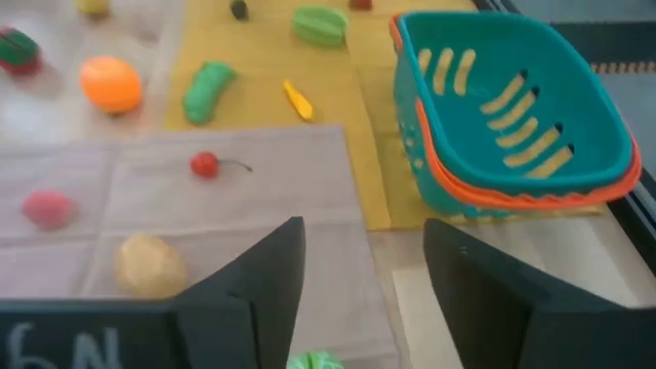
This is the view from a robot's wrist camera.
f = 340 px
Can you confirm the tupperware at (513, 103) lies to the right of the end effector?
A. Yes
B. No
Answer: A
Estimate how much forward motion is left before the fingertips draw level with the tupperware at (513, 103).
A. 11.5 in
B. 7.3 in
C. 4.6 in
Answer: A
